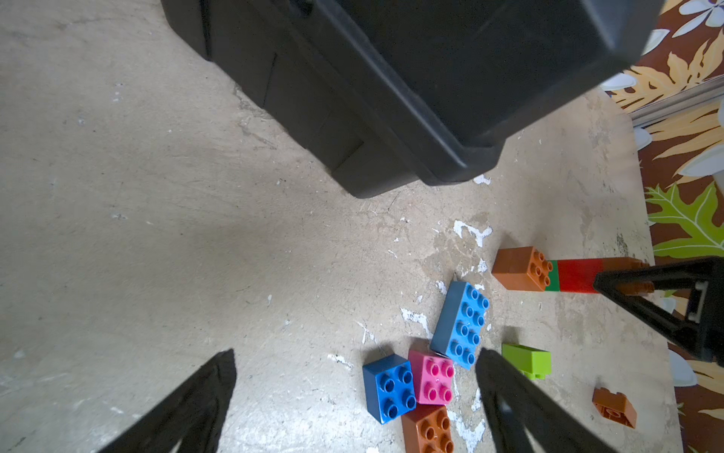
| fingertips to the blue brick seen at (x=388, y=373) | 10.4 cm |
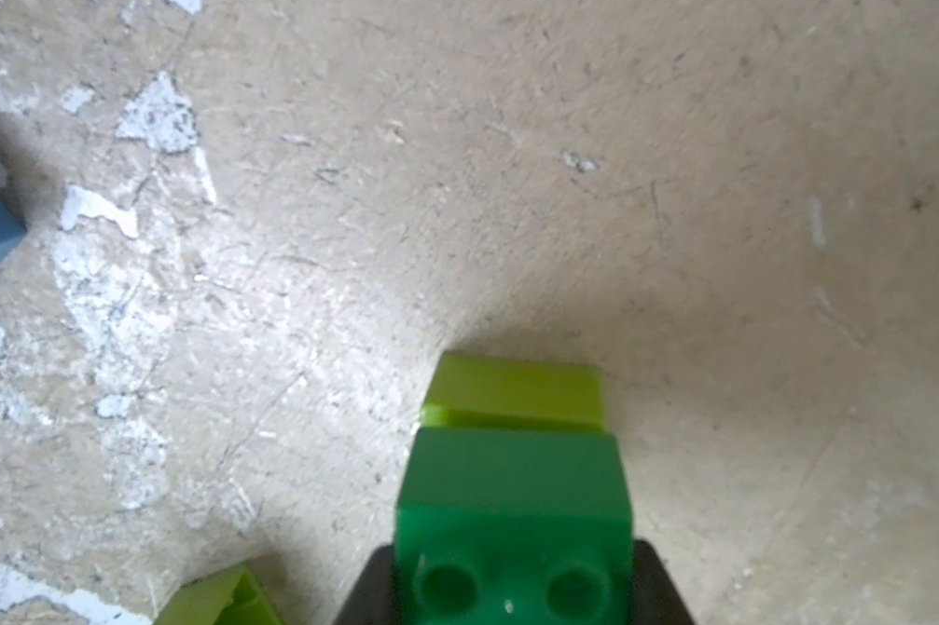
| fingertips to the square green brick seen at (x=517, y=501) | 1.9 cm |
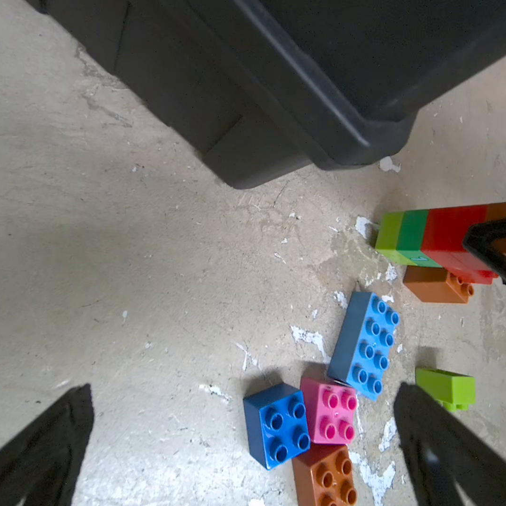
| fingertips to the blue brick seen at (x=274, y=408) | 10.1 cm |
